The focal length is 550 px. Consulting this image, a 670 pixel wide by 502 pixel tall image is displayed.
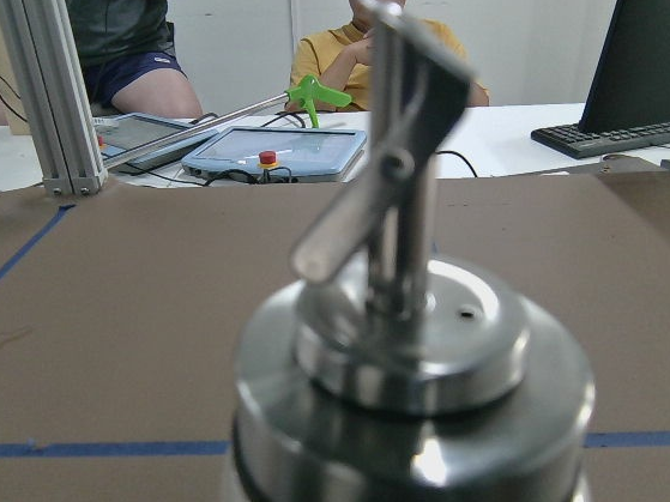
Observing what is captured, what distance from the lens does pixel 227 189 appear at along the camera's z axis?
0.667 meters

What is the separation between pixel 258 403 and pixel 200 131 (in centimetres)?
97.3

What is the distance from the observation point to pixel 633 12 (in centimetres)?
61.3

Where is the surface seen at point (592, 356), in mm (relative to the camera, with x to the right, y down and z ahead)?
(177, 73, 384)

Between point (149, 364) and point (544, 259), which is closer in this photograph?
point (149, 364)

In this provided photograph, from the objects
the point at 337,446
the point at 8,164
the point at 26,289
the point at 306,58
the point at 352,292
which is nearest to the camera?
the point at 337,446

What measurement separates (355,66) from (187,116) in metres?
0.461

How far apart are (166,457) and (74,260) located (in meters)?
0.278

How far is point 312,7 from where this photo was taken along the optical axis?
235.7 centimetres

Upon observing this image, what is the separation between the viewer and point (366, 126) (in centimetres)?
120.5

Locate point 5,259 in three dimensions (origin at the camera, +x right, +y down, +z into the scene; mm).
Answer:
(-318, 8, 532)

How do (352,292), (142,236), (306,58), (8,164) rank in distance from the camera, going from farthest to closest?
(306,58) > (8,164) > (142,236) > (352,292)

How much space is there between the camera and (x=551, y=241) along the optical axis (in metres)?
0.527

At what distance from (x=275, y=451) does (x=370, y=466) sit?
0.023m

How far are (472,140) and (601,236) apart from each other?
2.008 feet

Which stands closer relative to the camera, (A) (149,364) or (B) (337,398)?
(B) (337,398)

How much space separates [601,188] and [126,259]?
1.692ft

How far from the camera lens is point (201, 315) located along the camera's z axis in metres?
0.440

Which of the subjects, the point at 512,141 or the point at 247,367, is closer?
the point at 247,367

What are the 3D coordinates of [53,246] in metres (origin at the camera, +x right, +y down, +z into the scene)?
(-0.282, -0.005, 0.553)

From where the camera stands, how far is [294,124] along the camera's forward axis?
1195 millimetres

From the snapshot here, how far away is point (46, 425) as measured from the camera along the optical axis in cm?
34.2

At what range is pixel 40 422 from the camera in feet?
1.130
